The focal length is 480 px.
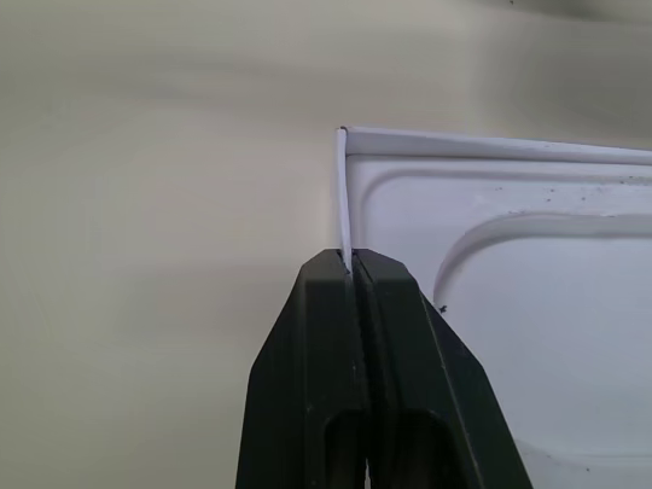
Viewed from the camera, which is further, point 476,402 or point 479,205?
point 479,205

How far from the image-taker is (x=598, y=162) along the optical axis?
129mm

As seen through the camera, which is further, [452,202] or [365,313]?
[452,202]

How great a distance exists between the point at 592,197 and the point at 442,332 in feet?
0.256

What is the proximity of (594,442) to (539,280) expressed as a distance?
1.39 inches

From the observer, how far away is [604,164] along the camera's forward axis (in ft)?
0.422

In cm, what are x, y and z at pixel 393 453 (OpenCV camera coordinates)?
(0.8, 2.6, 6.1)

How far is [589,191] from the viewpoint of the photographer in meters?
0.125

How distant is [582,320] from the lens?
0.112 m

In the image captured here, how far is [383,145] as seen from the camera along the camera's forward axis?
0.376 ft

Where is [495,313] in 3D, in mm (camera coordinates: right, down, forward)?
(38, 15, 109)

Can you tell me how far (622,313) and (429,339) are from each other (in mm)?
73

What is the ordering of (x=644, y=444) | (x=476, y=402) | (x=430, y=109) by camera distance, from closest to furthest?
(x=476, y=402) < (x=644, y=444) < (x=430, y=109)

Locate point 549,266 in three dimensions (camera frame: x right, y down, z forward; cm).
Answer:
(5.3, 0.5, 11.6)

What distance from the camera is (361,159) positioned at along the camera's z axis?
11.7 centimetres

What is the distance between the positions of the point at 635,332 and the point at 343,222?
0.239 feet

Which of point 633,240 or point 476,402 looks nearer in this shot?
point 476,402

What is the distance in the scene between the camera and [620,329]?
113 mm

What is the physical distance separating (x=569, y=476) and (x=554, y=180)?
0.229ft

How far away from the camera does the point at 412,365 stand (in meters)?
0.063

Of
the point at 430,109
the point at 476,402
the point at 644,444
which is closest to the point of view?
the point at 476,402

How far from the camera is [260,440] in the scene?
0.059 meters

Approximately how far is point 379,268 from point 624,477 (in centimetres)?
6.5
